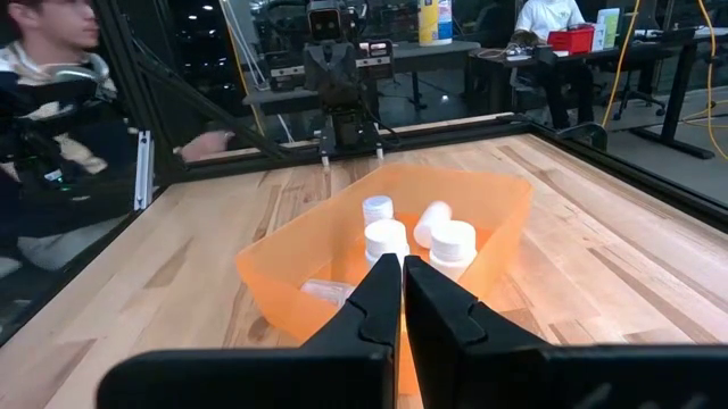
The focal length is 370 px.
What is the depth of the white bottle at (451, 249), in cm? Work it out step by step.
Actual span ≈ 3.5 cm
Edge pixels: (432, 247), (476, 253)
Span in pixels = √((476 - 432)² + (253 - 247)²) = 44 px
Distance = focal length · actual span / span in pixels = 370 · 3.5 / 44 = 29.4 cm
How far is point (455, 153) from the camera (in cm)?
67.9
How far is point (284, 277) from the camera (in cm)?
36.4
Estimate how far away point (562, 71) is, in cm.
243.0
